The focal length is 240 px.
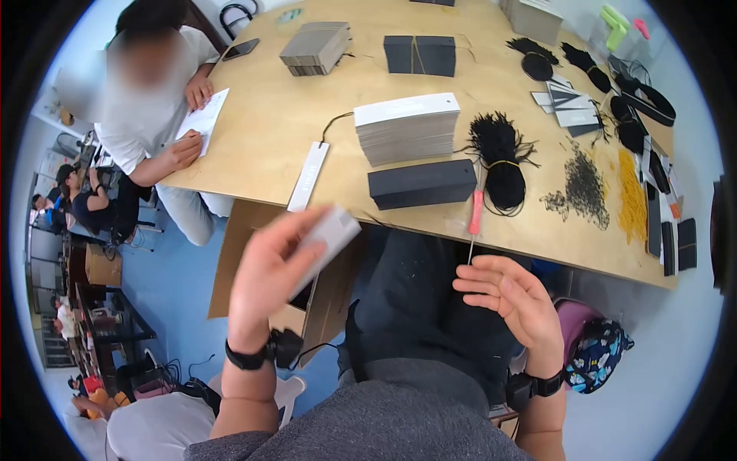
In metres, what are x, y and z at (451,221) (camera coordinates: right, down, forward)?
(0.114, -0.020, 0.316)

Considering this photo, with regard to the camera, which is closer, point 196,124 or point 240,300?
point 240,300

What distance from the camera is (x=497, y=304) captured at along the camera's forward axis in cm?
26.6

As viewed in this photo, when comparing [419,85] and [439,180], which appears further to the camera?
[419,85]

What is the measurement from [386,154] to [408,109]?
0.255 ft

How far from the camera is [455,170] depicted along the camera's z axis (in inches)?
9.86

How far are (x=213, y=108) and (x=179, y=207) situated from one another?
21.31 inches

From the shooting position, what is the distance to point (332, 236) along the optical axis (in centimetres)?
24.4

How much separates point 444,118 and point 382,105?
0.254ft

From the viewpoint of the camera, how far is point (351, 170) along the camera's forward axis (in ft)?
1.16

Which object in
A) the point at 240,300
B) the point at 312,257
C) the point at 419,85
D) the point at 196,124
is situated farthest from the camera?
the point at 196,124

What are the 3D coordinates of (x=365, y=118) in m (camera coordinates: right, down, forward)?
(-0.005, -0.136, 0.251)

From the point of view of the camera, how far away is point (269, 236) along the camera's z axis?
20.4 cm

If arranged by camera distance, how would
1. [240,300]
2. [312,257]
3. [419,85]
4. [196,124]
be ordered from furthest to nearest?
[196,124], [419,85], [312,257], [240,300]

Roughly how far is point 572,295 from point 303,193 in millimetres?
1198

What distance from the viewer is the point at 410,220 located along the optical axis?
0.33m

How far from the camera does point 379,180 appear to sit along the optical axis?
265 millimetres

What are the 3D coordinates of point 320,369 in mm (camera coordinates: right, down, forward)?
(-243, 655, 1007)

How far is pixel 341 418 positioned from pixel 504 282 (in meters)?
0.23

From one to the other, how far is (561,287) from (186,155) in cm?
137.9

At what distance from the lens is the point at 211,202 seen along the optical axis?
713 mm

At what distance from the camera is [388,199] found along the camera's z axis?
0.996ft
